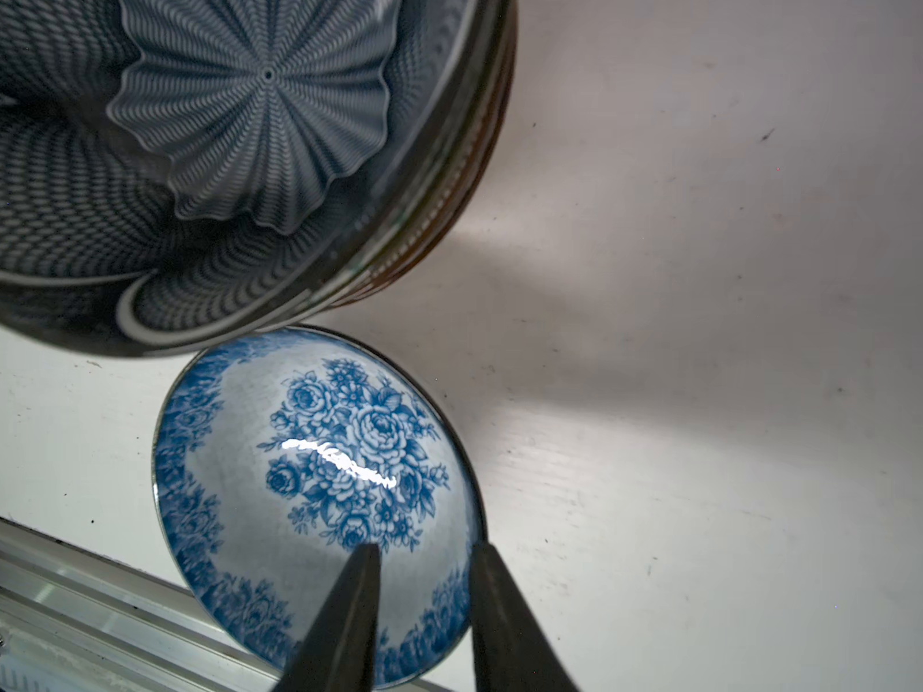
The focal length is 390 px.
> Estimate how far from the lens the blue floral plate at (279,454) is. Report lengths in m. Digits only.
0.168
